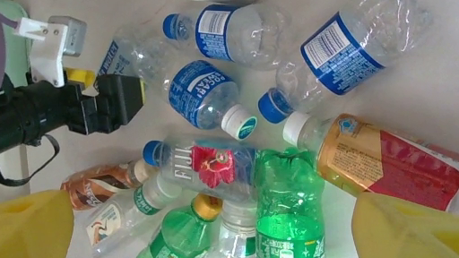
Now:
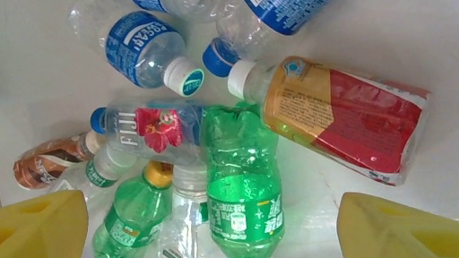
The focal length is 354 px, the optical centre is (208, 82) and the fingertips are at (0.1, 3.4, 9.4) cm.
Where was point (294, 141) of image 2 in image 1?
[342, 189]
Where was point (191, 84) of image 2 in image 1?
[246, 130]
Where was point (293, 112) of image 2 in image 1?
[346, 164]
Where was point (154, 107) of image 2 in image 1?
[210, 146]
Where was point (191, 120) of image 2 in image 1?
[245, 161]
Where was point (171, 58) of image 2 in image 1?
[229, 105]
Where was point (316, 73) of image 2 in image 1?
[368, 132]
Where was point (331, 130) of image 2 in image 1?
[380, 184]
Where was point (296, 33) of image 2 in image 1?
[346, 93]
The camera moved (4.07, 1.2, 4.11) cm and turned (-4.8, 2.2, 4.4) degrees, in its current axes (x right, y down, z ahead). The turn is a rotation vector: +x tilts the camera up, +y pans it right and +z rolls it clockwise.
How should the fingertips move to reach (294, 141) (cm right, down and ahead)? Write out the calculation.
In image 1: (342, 189)
Lens distortion: small
Without the rotation = (342, 189) rotated by (4.8, -2.2, -4.4) degrees = (331, 147)
Disparity in x = 331 - 294 = 37 px
Pixels from centre = 331 - 208 = 123 px
Depth = (focal length × move right - pixels from centre × move ahead) / disparity = (354 × 4.07 - 123 × 4.11) / 37 = (1440.78 - 505.53) / 37 = 935.25 / 37 = 25.3 cm
Right of the camera = (x - centre x) × depth / focal length = (294 - 208) × 25.3 / 354 = 6.1 cm
Down from the camera = (y - centre y) × depth / focal length = (141 - 82) × 25.3 / 354 = 4.2 cm
From the fingertips = (right, down, depth) - fingertips = (6.1, 4.2, 25.3) - (0.1, 3.4, 9.4) = (6.0, 0.8, 15.9) cm
Is that point where the fingertips would close? no
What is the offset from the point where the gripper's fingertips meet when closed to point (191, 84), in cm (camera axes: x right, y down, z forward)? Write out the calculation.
In image 1: (246, 130)
Lens distortion: small
Without the rotation = (246, 130) rotated by (4.8, -2.2, -4.4) degrees = (234, 97)
Disparity in x = 234 - 191 = 43 px
Pixels from centre = 234 - 208 = 26 px
Depth = (focal length × move right - pixels from centre × move ahead) / disparity = (354 × 4.07 - 26 × 4.11) / 43 = (1440.78 - 106.86) / 43 = 1333.92 / 43 = 31.0 cm
Right of the camera = (x - centre x) × depth / focal length = (191 - 208) × 31.0 / 354 = -1.5 cm
Down from the camera = (y - centre y) × depth / focal length = (84 - 82) × 31.0 / 354 = 0.2 cm
From the fingertips = (right, down, depth) - fingertips = (-1.5, 0.2, 31.0) - (0.1, 3.4, 9.4) = (-1.6, -3.2, 21.6) cm
Is that point where the fingertips would close? no
